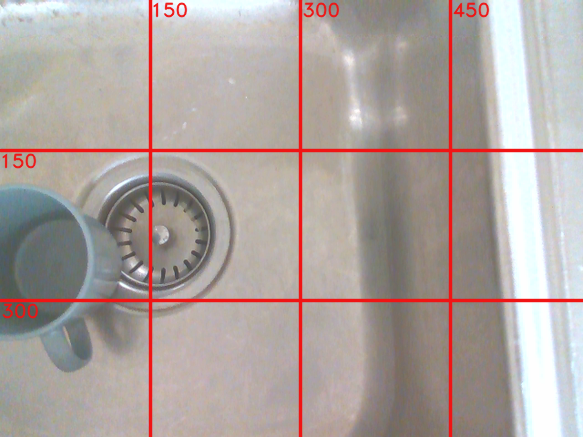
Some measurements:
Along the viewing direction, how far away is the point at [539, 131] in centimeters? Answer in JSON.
{"value_cm": 21.7}
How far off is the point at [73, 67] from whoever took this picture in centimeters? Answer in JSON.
{"value_cm": 37.3}
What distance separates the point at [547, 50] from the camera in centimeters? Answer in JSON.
{"value_cm": 21.9}
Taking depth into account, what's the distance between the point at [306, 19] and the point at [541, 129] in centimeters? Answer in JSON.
{"value_cm": 21.4}
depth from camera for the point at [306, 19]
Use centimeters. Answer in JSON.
{"value_cm": 38.4}
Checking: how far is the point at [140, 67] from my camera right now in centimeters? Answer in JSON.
{"value_cm": 37.4}
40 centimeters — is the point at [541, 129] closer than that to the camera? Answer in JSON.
{"value": true}
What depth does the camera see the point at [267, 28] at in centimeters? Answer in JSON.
{"value_cm": 38.2}
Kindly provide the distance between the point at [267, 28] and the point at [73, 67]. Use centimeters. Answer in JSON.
{"value_cm": 13.2}
